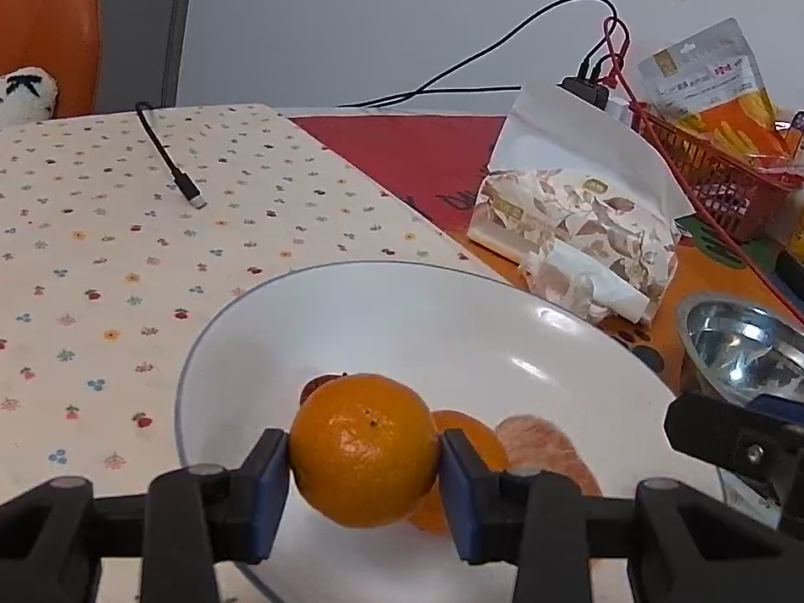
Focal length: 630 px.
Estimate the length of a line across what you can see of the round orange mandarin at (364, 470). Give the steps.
Physical size ≈ 3.7 cm
Opposite edges: (364, 374), (364, 527)
Apparent size = 527 - 374 = 153 px
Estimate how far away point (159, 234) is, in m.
0.35
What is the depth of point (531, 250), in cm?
40.1
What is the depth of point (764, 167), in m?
0.57
